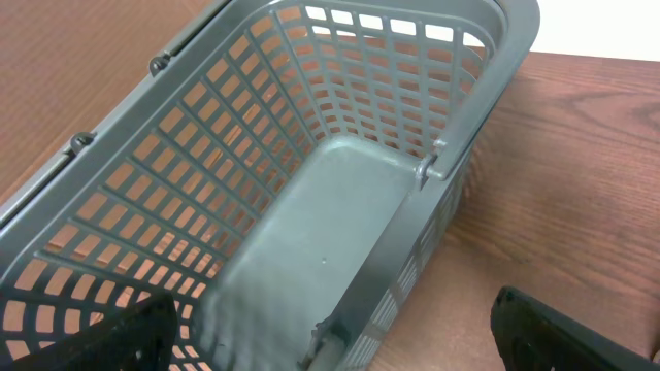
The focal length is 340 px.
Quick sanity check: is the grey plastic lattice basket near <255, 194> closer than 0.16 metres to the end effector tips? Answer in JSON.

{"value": false}

